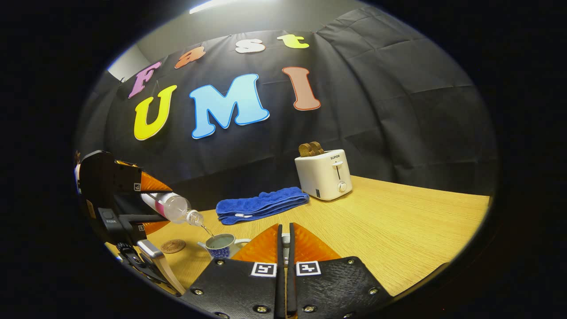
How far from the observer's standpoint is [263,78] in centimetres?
62.5

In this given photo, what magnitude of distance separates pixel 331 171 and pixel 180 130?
0.69m

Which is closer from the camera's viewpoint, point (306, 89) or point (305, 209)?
point (305, 209)

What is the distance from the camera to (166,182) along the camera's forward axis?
0.52 m

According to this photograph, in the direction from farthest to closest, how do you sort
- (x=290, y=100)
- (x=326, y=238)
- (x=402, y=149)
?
(x=290, y=100) > (x=402, y=149) > (x=326, y=238)

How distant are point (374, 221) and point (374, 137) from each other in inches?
20.10

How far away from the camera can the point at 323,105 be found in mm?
694

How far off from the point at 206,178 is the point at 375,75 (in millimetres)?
993

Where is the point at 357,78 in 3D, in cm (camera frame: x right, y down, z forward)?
(38.7, -51.1, 55.3)

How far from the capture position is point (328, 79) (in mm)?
687

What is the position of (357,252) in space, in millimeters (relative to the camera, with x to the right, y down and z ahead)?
(114, 157, 157)

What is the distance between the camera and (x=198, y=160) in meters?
0.56

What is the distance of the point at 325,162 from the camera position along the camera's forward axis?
0.40 meters

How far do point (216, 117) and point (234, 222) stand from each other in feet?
1.67

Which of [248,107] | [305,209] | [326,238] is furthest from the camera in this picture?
[248,107]

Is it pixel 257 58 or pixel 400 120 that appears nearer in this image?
pixel 400 120

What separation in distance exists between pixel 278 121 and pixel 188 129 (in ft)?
1.44

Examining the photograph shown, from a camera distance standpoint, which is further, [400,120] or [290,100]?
[290,100]

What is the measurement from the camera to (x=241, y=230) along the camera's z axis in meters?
0.34

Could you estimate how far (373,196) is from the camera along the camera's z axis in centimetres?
34.2

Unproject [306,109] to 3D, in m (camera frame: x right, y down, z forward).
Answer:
(0.112, -0.315, 0.672)

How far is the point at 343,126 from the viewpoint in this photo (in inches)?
27.37

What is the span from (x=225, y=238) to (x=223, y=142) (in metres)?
0.49
